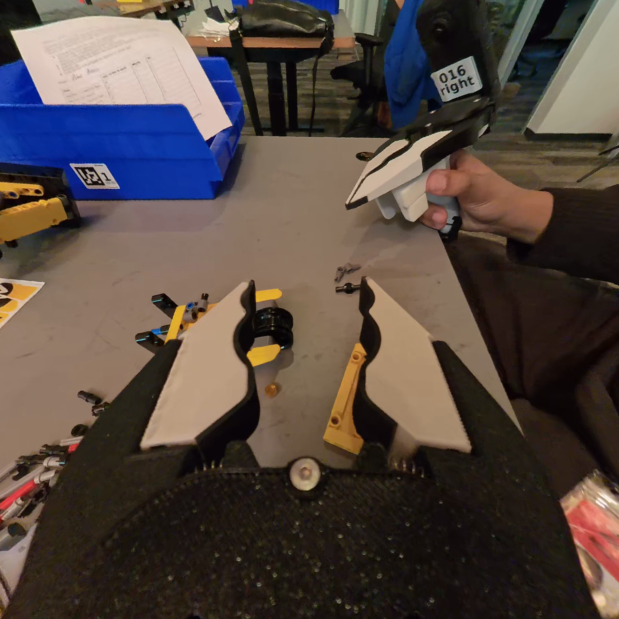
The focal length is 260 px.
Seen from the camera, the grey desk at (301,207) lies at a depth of 32.5 cm.
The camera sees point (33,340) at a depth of 20.8 cm.
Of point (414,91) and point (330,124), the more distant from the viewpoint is point (330,124).
